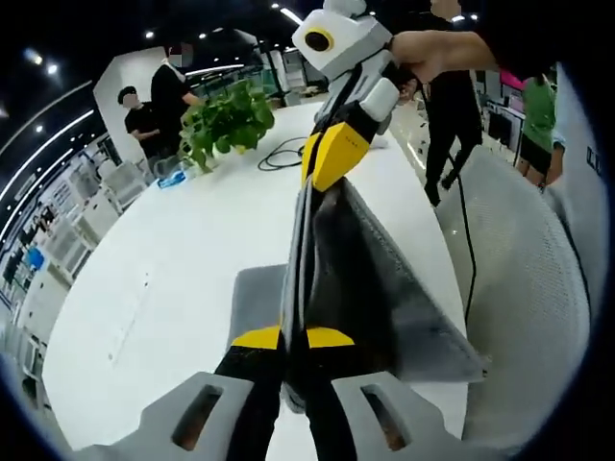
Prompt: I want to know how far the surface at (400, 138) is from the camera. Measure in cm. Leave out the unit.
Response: 252

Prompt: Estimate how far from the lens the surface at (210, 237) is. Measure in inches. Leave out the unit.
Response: 17

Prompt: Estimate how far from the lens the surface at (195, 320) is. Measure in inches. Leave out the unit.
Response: 11

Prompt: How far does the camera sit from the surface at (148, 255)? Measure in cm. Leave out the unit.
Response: 43

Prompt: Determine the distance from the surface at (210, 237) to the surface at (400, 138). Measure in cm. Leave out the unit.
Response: 303

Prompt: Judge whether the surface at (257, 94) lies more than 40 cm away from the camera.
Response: Yes

